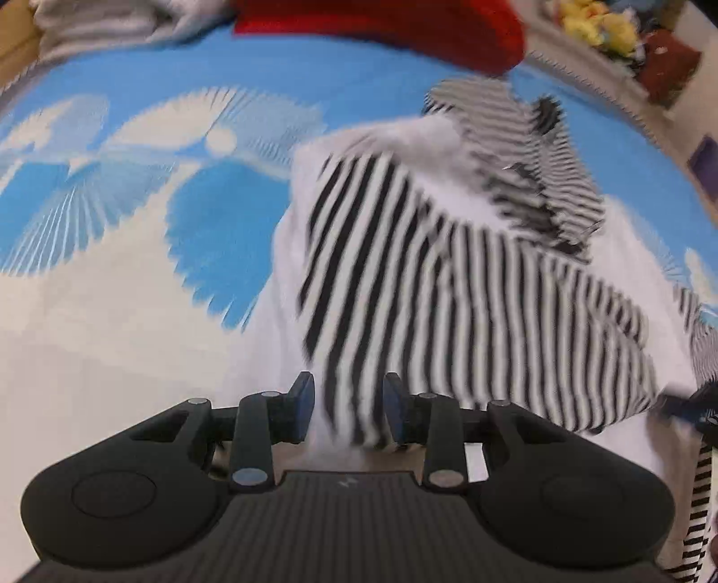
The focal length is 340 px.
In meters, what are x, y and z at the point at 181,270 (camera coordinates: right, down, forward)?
(-0.124, -0.021, 0.221)

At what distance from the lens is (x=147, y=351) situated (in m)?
0.19

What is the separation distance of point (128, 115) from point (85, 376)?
34.3cm

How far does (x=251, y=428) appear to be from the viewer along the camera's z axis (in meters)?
0.08

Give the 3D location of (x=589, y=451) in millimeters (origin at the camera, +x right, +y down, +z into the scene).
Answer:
(56, 36, 58)

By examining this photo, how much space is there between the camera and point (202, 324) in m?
0.20

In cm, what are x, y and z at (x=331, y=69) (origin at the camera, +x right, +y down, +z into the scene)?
(-3.1, -35.3, 42.1)

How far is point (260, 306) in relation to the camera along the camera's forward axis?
0.713 feet

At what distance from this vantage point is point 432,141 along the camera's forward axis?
292mm

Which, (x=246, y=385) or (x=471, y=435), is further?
(x=246, y=385)

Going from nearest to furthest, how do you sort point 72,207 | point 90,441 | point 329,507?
point 329,507
point 90,441
point 72,207

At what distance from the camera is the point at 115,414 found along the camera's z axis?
0.16m

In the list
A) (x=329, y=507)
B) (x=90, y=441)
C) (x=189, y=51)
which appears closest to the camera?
(x=329, y=507)

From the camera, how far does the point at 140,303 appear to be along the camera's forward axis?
203 mm

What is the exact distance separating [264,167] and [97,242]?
0.551ft

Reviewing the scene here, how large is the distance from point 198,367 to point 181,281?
6.7cm

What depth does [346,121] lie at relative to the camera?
13.57 inches

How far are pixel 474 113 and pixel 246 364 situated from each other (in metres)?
0.40

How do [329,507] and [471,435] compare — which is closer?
[329,507]

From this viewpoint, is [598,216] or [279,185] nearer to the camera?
[279,185]

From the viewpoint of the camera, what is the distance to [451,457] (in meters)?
0.07

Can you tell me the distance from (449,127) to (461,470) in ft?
1.04

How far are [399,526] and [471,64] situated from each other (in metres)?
0.75
